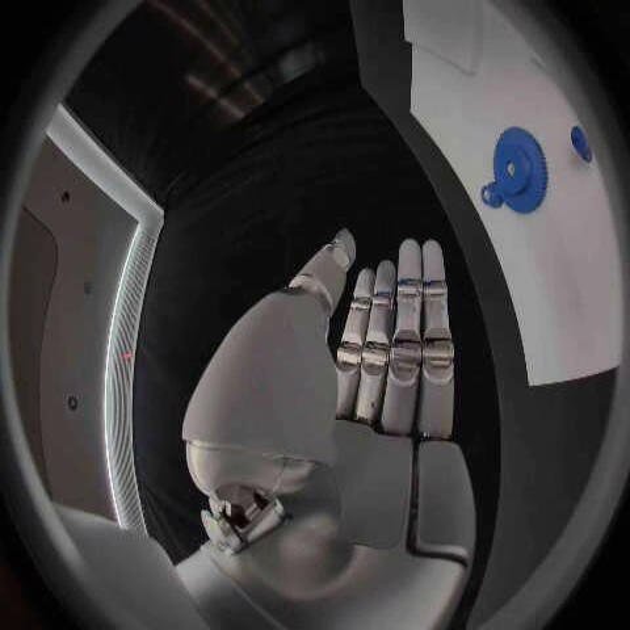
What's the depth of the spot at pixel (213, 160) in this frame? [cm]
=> 106.1
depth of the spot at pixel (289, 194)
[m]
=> 0.848
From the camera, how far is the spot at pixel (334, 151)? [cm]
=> 82.5
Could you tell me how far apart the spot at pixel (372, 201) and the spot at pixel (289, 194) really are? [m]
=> 0.432
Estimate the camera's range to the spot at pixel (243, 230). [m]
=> 0.889
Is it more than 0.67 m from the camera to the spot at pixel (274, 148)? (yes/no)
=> Yes
